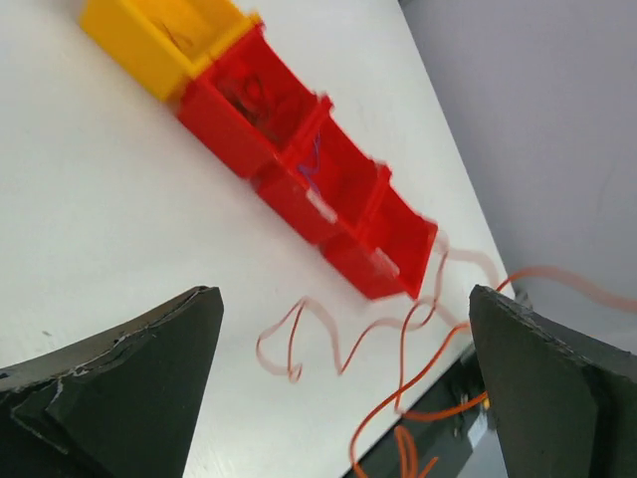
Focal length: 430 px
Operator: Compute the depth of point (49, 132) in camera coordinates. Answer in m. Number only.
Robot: 0.388
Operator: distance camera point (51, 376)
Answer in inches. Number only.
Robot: 2.9
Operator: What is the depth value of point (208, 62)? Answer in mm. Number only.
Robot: 431
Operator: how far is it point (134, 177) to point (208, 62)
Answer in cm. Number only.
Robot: 13.3
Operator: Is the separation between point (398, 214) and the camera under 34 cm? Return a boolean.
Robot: False
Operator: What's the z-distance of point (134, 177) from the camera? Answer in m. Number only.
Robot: 0.428
